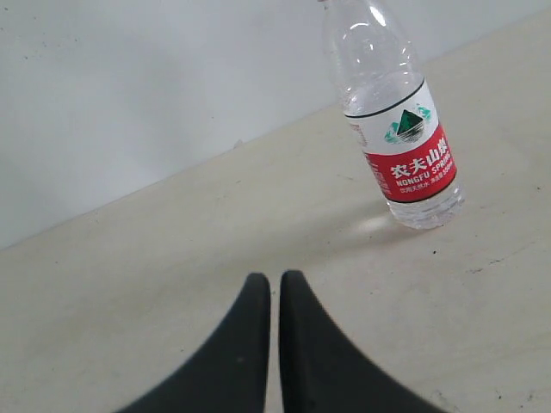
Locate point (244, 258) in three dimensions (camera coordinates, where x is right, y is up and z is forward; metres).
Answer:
(-0.032, -0.080, 0.477)

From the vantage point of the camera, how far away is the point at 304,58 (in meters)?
0.64

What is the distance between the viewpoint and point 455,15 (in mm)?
594

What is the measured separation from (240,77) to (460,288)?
46.2 centimetres

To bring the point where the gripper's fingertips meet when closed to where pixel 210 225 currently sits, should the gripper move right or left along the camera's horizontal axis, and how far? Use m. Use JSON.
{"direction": "left", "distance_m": 0.085}

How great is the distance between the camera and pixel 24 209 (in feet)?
2.74

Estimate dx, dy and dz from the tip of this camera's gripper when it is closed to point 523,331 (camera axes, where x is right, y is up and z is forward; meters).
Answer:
(0.157, -0.059, 0.148)

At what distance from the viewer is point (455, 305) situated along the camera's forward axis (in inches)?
12.04

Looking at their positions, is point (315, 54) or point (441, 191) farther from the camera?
point (315, 54)

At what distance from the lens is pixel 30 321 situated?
595mm

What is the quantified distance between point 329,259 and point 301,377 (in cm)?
34.5

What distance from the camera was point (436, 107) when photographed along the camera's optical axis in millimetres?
532

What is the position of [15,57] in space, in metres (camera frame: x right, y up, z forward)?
(-0.394, 0.199, 0.654)

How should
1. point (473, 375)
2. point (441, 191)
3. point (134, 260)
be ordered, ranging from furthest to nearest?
point (134, 260)
point (441, 191)
point (473, 375)

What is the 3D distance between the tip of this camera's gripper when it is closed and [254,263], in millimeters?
344

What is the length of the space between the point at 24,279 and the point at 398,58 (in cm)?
70.7

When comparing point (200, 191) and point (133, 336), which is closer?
point (133, 336)

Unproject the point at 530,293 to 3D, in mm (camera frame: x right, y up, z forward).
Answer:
(171, -71, 286)

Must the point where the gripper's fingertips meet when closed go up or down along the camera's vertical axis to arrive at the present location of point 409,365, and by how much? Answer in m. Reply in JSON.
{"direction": "down", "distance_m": 0.088}

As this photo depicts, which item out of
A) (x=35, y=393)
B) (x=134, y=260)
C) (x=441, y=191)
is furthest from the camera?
(x=134, y=260)

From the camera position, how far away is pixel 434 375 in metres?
0.28

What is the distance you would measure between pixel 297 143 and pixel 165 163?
0.840 ft

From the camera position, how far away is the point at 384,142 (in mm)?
327

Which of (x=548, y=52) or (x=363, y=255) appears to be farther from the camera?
(x=548, y=52)

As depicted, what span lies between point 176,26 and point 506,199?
0.49 m

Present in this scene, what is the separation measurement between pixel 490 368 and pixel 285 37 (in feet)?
1.64

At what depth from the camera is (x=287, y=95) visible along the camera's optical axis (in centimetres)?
67.5
